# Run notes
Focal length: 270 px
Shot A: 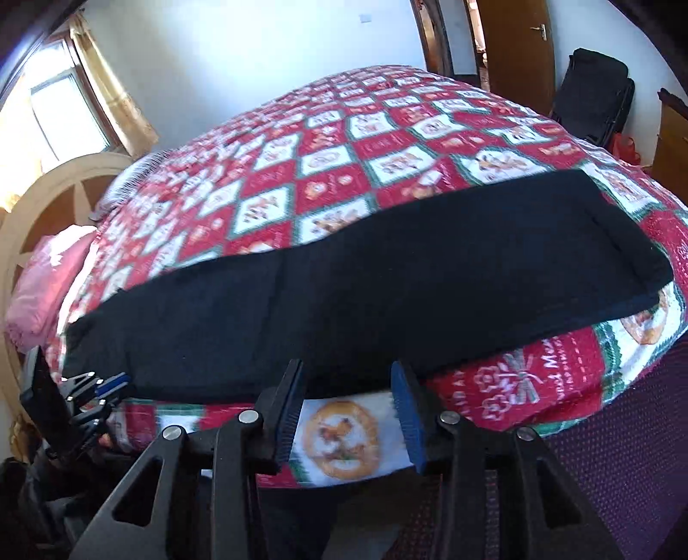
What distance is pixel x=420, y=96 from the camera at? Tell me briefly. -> 50.3 cm or so.
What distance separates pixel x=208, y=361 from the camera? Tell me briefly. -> Depth: 20.9 cm.
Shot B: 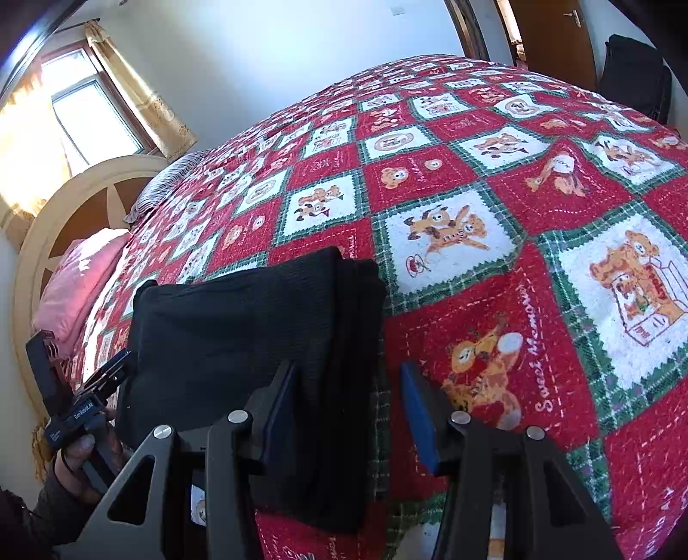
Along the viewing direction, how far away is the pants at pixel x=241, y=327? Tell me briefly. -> Around 14.5 cm.
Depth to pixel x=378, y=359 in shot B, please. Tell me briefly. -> It's 12.7 cm away.
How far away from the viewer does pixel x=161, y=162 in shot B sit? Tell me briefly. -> About 138.5 cm from the camera.
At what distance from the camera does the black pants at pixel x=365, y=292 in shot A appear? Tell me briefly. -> About 16.0 cm from the camera.
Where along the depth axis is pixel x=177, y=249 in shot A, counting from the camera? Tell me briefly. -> 35.5 cm.
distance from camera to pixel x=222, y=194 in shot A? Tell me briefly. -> The camera is 41.3 cm from pixel x=222, y=194 in shot A.
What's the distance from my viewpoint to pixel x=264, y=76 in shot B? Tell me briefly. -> I'd estimate 157.3 cm.
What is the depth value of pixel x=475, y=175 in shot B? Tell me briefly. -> Pixel x=475, y=175 in shot B sits about 17.8 cm away.
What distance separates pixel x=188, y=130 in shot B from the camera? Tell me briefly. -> Close to 144.9 cm.
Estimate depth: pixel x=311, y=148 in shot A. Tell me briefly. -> It's roughly 43.4 cm from the lens.
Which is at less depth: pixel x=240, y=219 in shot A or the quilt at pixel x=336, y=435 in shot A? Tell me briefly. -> The quilt at pixel x=336, y=435 in shot A is the nearer one.
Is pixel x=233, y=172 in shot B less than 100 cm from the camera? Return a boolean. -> True
